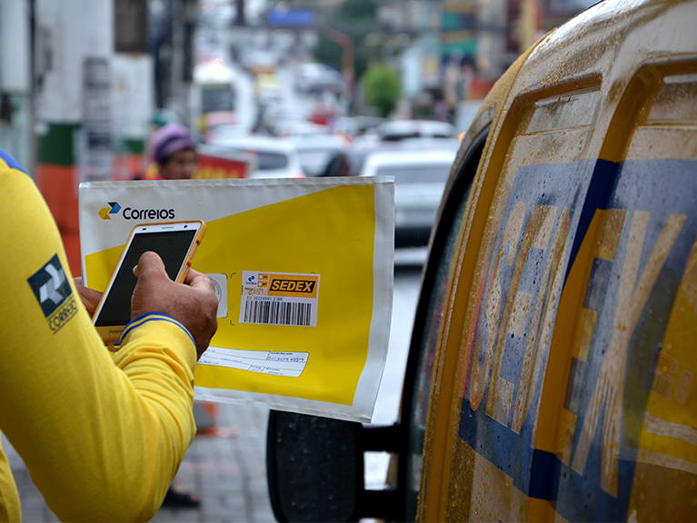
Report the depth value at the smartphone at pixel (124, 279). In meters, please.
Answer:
1.42 m
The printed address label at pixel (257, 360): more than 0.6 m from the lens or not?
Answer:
Yes
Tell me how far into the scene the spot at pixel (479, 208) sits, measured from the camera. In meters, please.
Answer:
1.47 m
